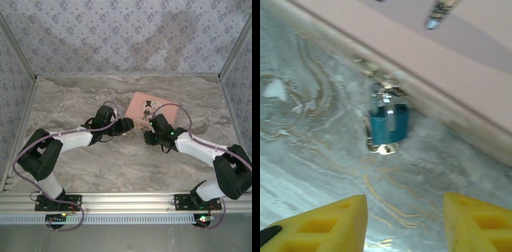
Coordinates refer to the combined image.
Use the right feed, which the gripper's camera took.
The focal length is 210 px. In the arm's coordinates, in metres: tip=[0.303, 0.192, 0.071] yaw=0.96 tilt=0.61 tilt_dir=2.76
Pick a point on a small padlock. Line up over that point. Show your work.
Small padlock: at (389, 123)
Spot straight below the gripper: (416, 186)
Error right in the image ≈ -0.013 m
Error up in the image ≈ 0.042 m
Image right, in the arm's axes = (cos(yaw), sin(yaw)) = (cos(0.96), sin(0.96)) = (0.574, 0.819)
Image up, in the arm's axes = (-sin(yaw), cos(yaw)) = (-0.819, 0.574)
Move = error right * image right + error up * image up = -0.013 * (0.574, 0.819) + 0.042 * (-0.819, 0.574) = (-0.042, 0.013) m
New position = tip + move = (0.303, 0.192) + (-0.042, 0.013) = (0.261, 0.205) m
Distance to move = sqrt((-0.042)^2 + 0.013^2) = 0.044 m
Lined up before the move (within 0.02 m)? 0.044 >= 0.02, so no
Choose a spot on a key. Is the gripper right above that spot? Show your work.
Key: at (384, 149)
Spot straight below the gripper: (416, 186)
Error right in the image ≈ -0.023 m
Error up in the image ≈ 0.028 m
Image right, in the arm's axes = (cos(yaw), sin(yaw)) = (cos(0.96), sin(0.96)) = (0.574, 0.819)
Image up, in the arm's axes = (-sin(yaw), cos(yaw)) = (-0.819, 0.574)
Move = error right * image right + error up * image up = -0.023 * (0.574, 0.819) + 0.028 * (-0.819, 0.574) = (-0.036, -0.003) m
New position = tip + move = (0.303, 0.192) + (-0.036, -0.003) = (0.267, 0.189) m
Distance to move = sqrt((-0.036)^2 + (-0.003)^2) = 0.036 m
Lined up (within 0.02 m)? 0.036 >= 0.02, so no
